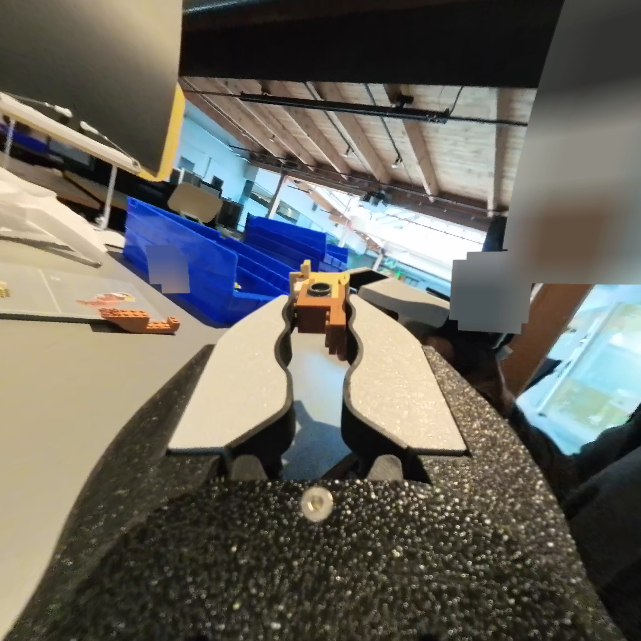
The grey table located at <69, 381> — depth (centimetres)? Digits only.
18.3
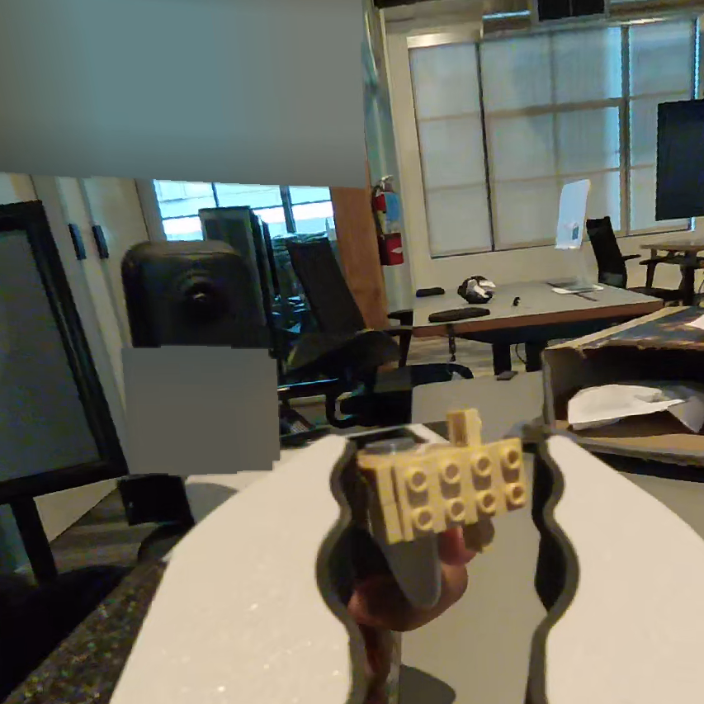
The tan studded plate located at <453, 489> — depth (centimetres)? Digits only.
12.9
